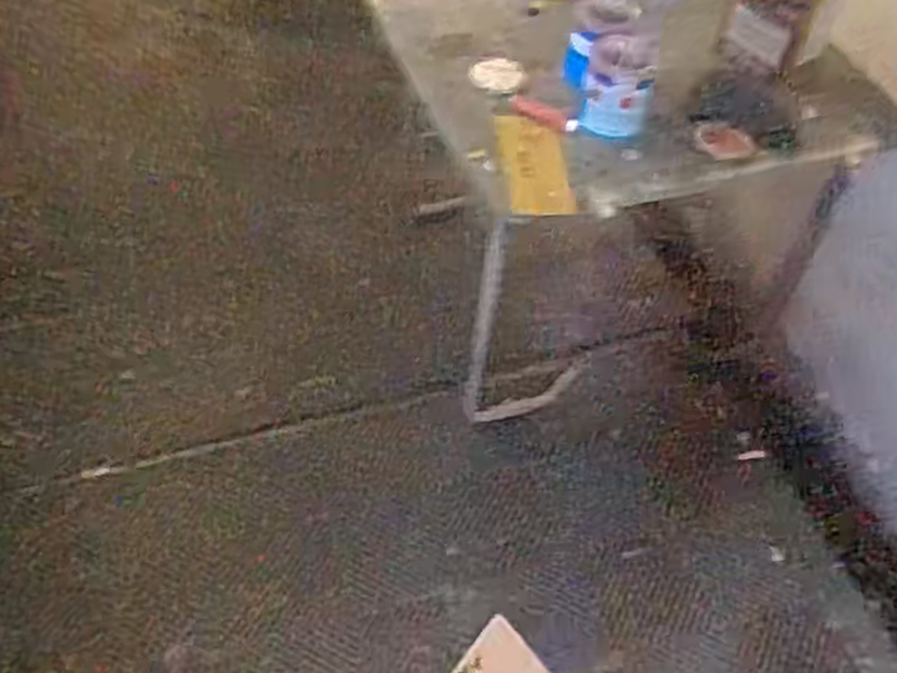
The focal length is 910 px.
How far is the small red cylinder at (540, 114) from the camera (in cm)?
140.4
